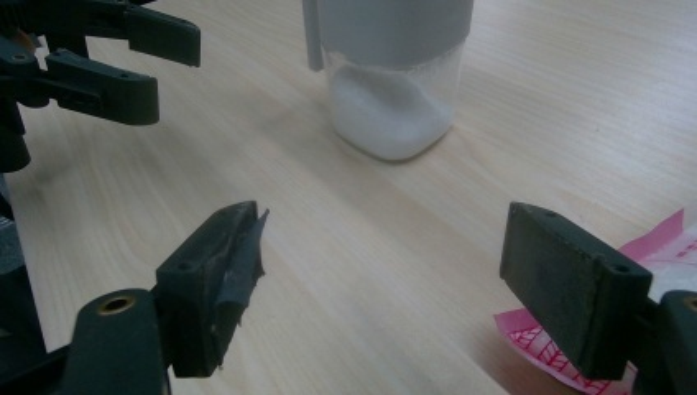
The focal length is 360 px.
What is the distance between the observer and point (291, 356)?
0.516ft

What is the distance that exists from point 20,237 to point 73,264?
48 mm

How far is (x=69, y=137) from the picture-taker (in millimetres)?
278

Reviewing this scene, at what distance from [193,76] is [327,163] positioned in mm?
182

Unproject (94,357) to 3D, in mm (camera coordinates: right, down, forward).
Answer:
(-38, 24, 53)

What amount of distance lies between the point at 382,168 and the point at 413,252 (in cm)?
6.5

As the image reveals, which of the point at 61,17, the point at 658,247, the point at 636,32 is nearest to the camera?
the point at 658,247

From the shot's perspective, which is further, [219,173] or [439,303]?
[219,173]

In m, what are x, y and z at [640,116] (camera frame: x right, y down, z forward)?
(0.205, -0.057, 0.248)

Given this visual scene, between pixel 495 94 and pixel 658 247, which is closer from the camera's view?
pixel 658 247

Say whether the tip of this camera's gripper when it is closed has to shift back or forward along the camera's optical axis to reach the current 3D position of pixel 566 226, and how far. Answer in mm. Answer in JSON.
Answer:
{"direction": "back", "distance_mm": 42}

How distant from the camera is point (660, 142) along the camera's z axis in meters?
0.23

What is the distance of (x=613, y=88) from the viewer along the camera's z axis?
0.895 feet

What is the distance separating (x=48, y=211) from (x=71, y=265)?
55 millimetres

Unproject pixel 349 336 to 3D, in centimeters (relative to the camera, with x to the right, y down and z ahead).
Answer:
(0.1, 6.3, 16.1)

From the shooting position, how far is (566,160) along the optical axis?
0.22 metres

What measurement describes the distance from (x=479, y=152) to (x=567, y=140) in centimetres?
6.0

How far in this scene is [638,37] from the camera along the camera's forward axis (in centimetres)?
32.2

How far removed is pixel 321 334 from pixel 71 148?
245 millimetres

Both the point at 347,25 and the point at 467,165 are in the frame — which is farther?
the point at 467,165

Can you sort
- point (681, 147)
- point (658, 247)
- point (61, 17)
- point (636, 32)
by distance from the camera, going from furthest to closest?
1. point (636, 32)
2. point (681, 147)
3. point (61, 17)
4. point (658, 247)

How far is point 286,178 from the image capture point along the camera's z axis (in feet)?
0.76

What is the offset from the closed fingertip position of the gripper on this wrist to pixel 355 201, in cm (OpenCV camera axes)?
(-0.4, -0.4, 10.1)

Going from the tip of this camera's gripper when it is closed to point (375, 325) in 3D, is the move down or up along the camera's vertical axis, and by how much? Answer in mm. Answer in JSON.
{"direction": "down", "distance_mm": 52}

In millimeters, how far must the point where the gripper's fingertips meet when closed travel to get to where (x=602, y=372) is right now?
66

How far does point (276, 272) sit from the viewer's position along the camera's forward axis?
186 millimetres

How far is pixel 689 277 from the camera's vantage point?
0.12m
